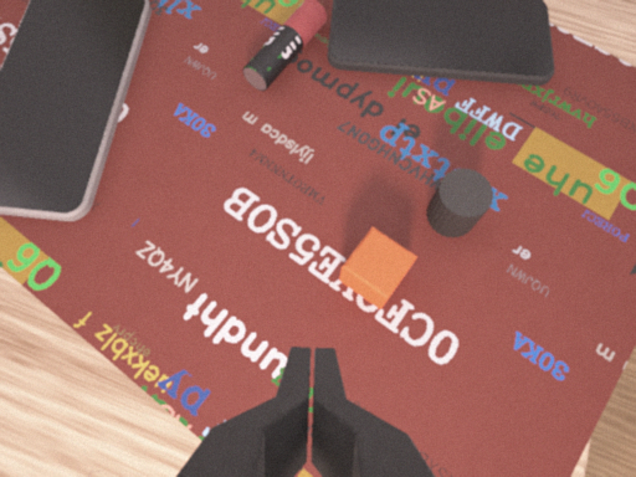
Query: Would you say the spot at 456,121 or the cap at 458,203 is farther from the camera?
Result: the spot at 456,121
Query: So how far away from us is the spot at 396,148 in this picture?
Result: 0.277 meters
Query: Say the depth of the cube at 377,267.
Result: 0.223 meters
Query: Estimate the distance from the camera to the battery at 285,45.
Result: 0.281 meters
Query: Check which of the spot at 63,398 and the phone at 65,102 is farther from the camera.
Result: the phone at 65,102
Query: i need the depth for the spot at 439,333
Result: 0.238 meters
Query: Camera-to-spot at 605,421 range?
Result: 0.816 meters
